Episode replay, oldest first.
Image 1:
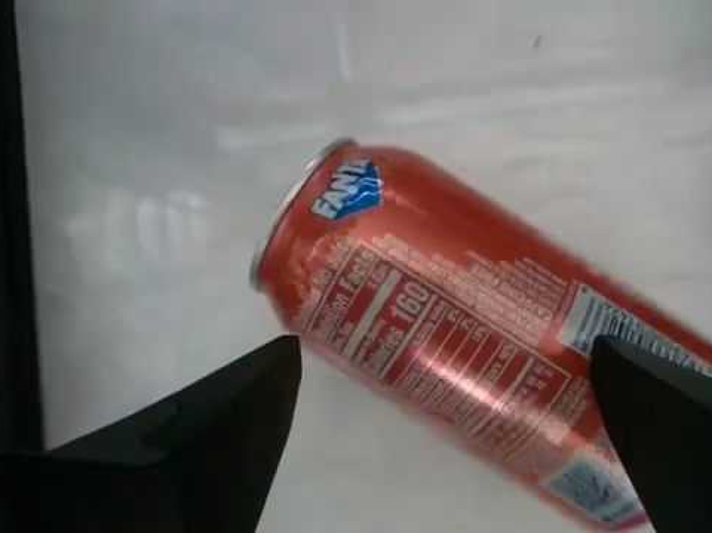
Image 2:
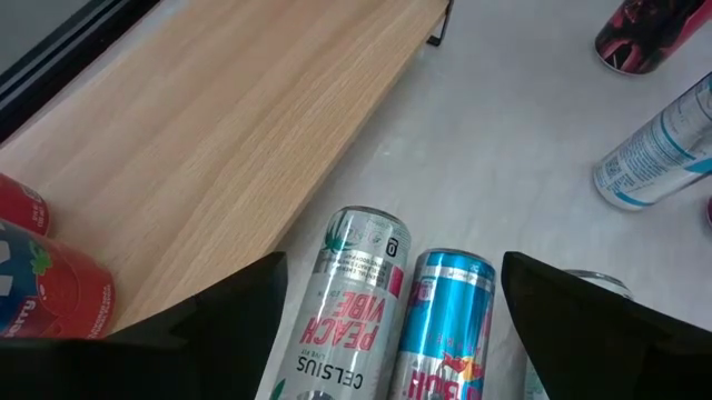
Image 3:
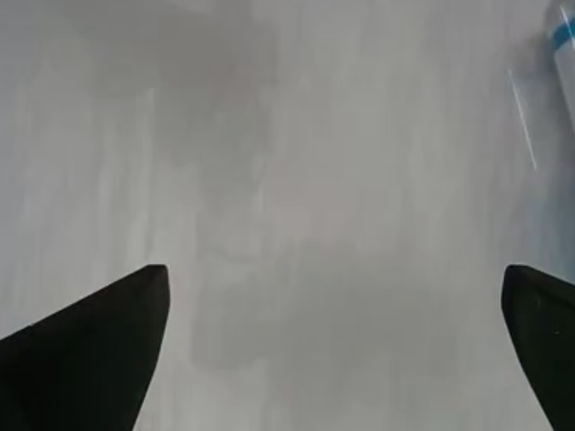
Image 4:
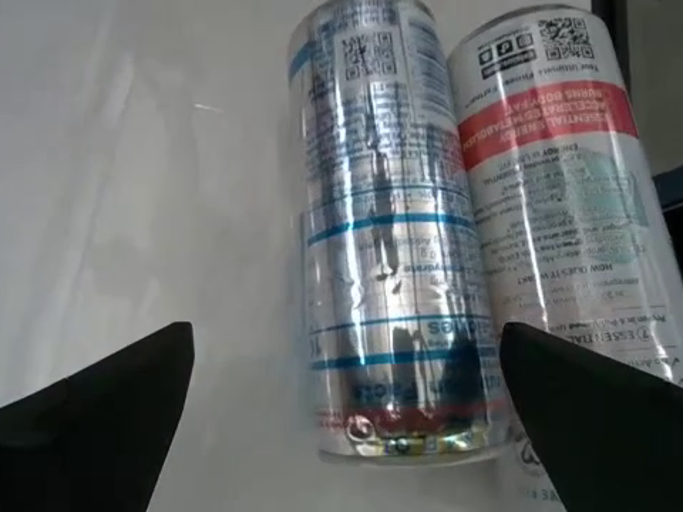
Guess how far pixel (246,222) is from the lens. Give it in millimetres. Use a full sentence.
Pixel (246,222) appears at a camera distance of 168 mm.
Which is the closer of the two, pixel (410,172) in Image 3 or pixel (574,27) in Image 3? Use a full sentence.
Of pixel (410,172) in Image 3 and pixel (574,27) in Image 3, the one in front from the camera's view is pixel (574,27) in Image 3.
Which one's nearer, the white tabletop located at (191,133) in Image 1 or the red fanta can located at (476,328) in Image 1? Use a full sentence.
From the camera's viewpoint, the closer of the white tabletop located at (191,133) in Image 1 and the red fanta can located at (476,328) in Image 1 is the red fanta can.
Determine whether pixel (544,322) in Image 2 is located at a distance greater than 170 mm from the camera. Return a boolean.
false
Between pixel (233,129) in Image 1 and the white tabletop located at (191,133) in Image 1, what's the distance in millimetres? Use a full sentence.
The actual distance between pixel (233,129) in Image 1 and the white tabletop located at (191,133) in Image 1 is close to 17 mm.
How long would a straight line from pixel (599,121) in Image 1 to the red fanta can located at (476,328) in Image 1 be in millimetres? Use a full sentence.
The distance from pixel (599,121) in Image 1 to the red fanta can located at (476,328) in Image 1 is 116 mm.
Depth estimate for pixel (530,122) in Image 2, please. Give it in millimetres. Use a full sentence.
The camera's distance to pixel (530,122) in Image 2 comes out to 329 mm.
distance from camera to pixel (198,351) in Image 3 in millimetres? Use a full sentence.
The camera sees pixel (198,351) in Image 3 at a depth of 198 mm.
